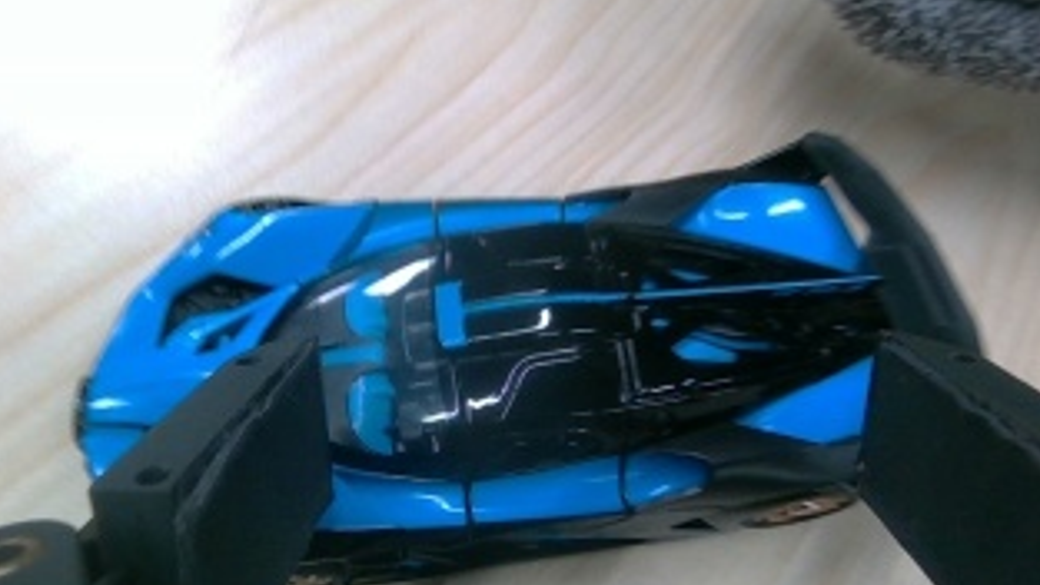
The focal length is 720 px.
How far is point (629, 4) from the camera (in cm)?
20.7
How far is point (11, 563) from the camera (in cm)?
6.2
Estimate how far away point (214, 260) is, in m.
0.126
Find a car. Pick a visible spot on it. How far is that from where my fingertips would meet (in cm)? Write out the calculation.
Where the fingertips would meet: pixel (586, 377), depth ≈ 11.4 cm
Car: pixel (596, 350), depth ≈ 11.3 cm
Ahead = object depth - fingertip depth = 11.3 - 11.4 = -0.1 cm
Right of the fingertips ≈ 0.1 cm
Down from the fingertips ≈ -0.4 cm
Straight-line distance = sqrt(ahead^2 + right^2 + down^2) = sqrt((-0.1)^2 + 0.1^2 + (-0.4)^2) = 0.4 cm
